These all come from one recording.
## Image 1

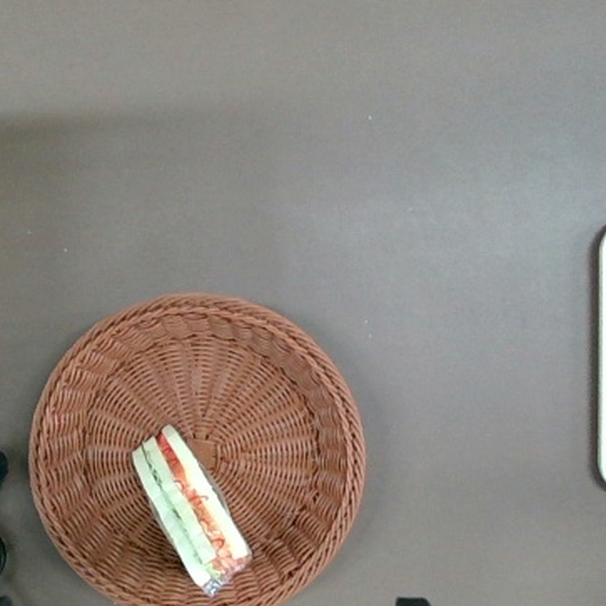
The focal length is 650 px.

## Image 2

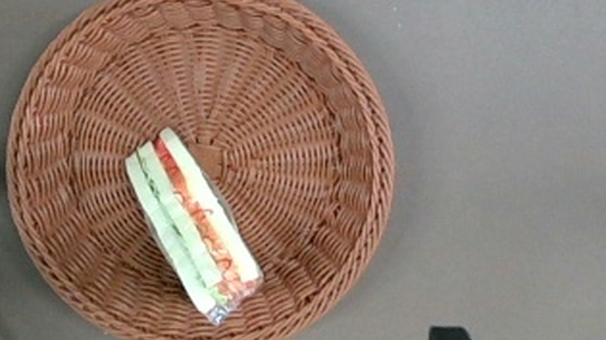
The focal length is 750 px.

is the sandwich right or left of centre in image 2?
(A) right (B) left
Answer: B
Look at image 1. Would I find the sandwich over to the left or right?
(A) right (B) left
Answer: B
